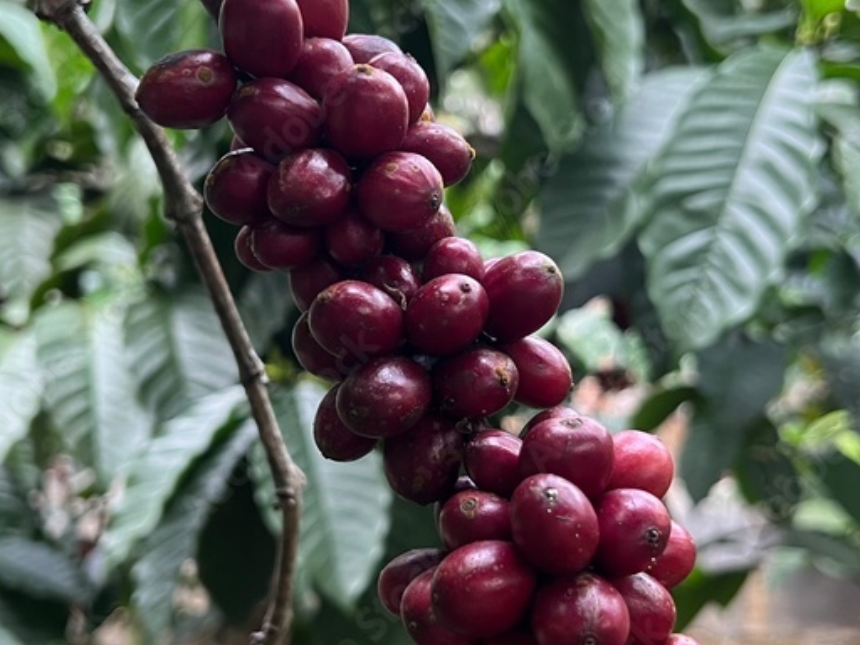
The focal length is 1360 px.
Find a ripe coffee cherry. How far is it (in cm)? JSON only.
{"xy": [482, 588], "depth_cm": 18.2}
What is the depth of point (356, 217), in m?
0.20
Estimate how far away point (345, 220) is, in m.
0.20
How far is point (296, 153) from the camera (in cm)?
19.8
